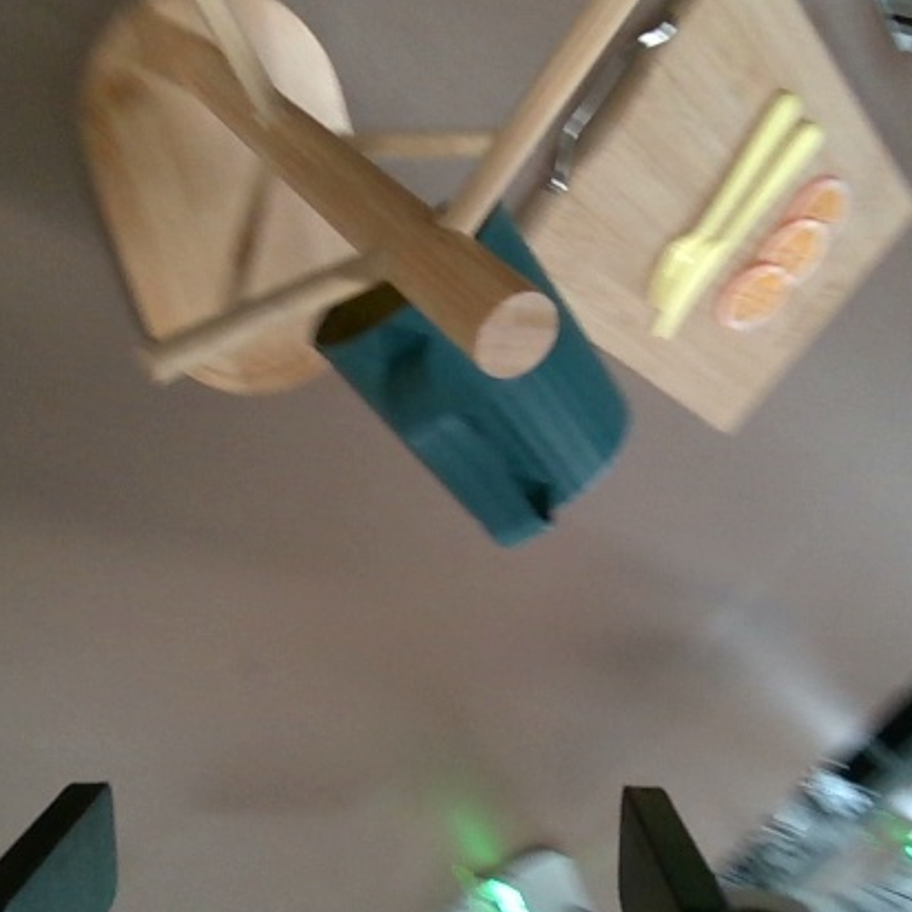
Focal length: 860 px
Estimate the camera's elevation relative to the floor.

The camera is at 17.7 in.

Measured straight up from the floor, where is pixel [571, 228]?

It's 0.7 in up.

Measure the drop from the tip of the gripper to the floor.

The tips are 14.6 in up.

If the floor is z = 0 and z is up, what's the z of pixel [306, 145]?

It's 6.3 in up.

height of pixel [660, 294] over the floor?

Its height is 0.7 in.

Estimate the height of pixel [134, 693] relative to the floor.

Its height is 0.0 in.

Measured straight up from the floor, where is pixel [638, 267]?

It's 0.7 in up.

